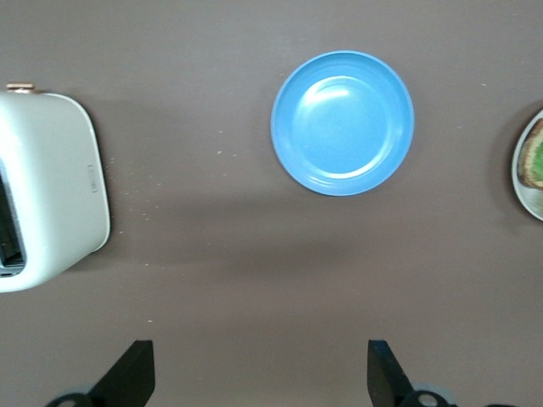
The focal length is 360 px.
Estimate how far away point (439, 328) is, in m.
0.61
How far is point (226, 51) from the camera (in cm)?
50.0
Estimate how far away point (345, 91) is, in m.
0.51
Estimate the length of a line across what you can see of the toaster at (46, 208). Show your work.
True span ≈ 22.9 cm
Edge pixels: (46, 93), (46, 279)
Span in the image = 279 − 93 = 186 px
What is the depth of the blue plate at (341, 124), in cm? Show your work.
True span ≈ 19.9 cm
Edge pixels: (342, 51), (342, 195)
Span in the image = 195 − 51 = 144 px
Distance from the camera = focal length × true span / span in the image = 360 × 19.9 / 144 = 49.7 cm
